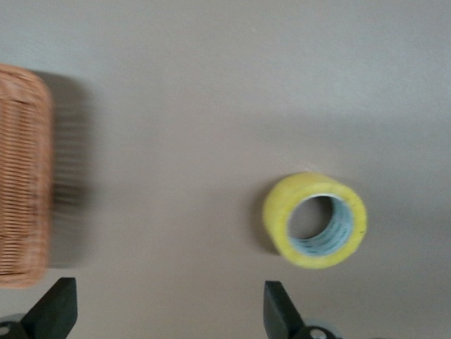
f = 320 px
> If a marble started at the tape and rolled straight toward the right edge of the photo, would it cross the photo's centre line?
no
> With the camera's rightward direction counted as positive, is the sideways correction the gripper needs to line up with the tape positive or negative?
positive
